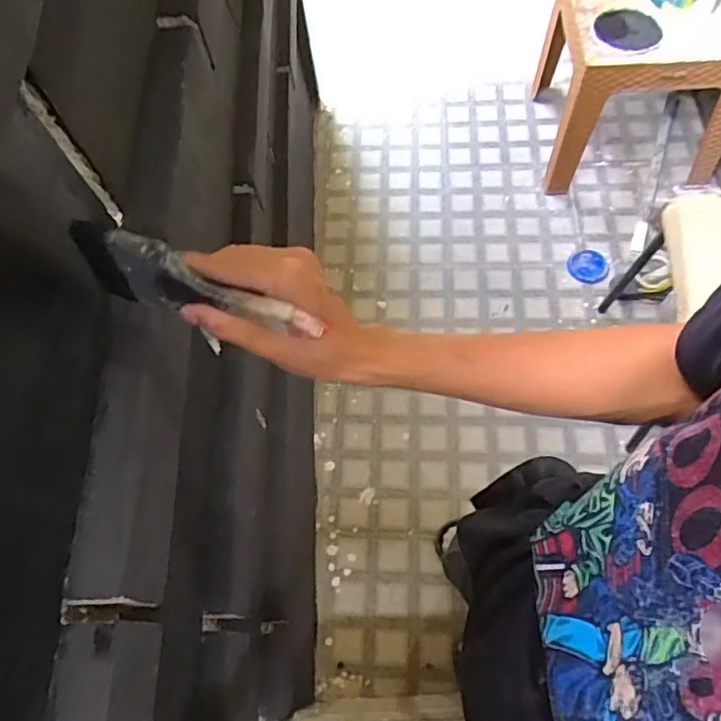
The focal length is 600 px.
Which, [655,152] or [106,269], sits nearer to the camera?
[106,269]

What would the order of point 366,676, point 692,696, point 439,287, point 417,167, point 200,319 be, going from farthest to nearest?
1. point 417,167
2. point 439,287
3. point 366,676
4. point 200,319
5. point 692,696

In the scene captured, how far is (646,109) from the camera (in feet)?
6.80

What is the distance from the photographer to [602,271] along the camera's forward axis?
1.81 metres

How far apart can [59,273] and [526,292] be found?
1514 millimetres

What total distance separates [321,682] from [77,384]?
1.13 m

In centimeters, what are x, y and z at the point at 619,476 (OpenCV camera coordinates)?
(14.7, 6.6, 34.0)

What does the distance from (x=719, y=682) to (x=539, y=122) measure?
7.093ft

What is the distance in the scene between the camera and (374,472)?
5.019 feet

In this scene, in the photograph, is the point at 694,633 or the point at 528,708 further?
the point at 528,708

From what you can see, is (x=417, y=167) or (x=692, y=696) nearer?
(x=692, y=696)

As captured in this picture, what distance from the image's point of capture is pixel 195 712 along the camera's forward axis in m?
0.59

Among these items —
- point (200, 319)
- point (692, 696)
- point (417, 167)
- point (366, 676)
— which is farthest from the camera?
point (417, 167)

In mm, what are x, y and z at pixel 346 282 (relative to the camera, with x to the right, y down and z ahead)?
(-42, -235, 1807)

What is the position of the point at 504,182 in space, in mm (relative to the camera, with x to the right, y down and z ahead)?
(480, -592, 1993)

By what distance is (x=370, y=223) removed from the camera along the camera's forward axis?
6.150ft

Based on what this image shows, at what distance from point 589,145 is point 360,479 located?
135.4 centimetres

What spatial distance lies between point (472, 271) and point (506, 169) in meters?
0.46

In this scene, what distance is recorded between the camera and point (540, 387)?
0.44 m

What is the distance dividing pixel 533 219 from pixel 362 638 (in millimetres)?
1322

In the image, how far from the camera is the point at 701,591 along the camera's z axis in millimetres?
249

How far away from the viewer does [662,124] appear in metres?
2.09

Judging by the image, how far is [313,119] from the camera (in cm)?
192.5
